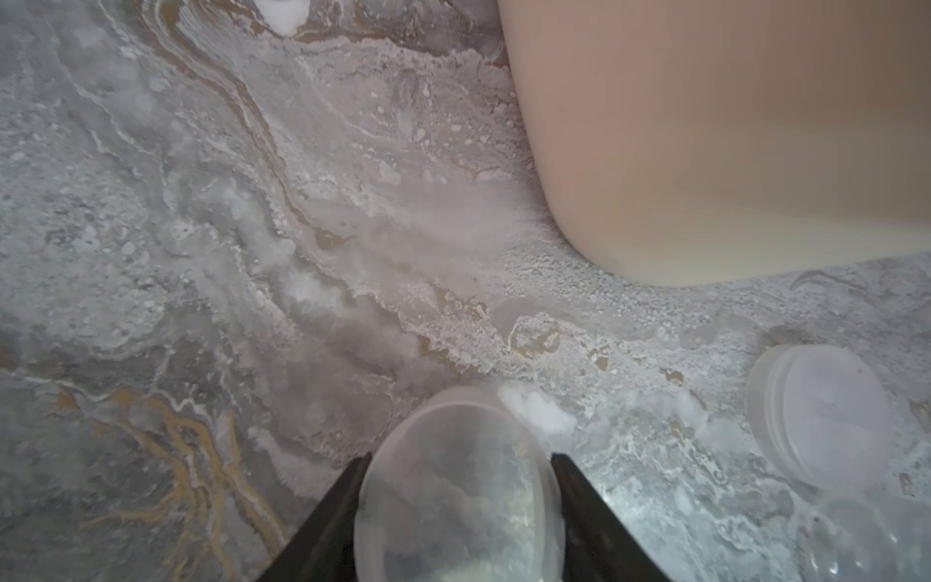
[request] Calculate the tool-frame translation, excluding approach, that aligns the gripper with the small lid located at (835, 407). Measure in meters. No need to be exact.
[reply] 0.17 right, then 0.03 down
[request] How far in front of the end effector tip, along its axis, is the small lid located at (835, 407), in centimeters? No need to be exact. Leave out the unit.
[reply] 5
